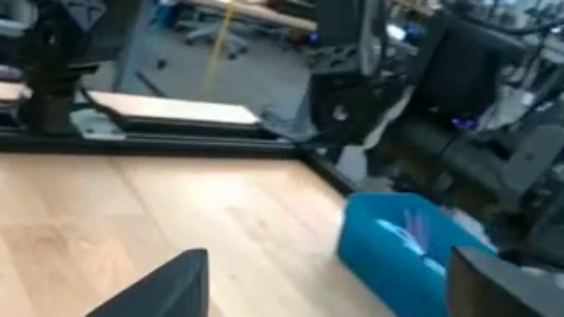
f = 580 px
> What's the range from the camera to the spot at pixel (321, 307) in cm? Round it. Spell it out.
Fifty-three centimetres
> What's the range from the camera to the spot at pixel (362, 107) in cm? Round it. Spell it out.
Forty-seven centimetres
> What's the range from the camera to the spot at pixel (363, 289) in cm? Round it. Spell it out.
Fifty-nine centimetres
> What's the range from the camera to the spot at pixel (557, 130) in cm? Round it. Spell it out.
Thirty-seven centimetres
